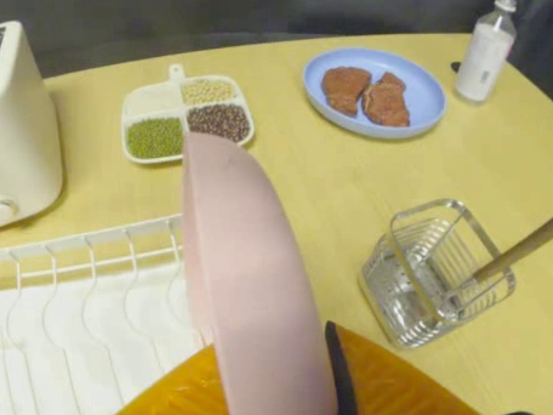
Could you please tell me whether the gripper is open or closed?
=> Closed on a pink object
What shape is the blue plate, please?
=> Oval
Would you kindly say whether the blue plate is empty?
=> No
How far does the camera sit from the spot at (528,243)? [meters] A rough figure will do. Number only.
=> 0.24
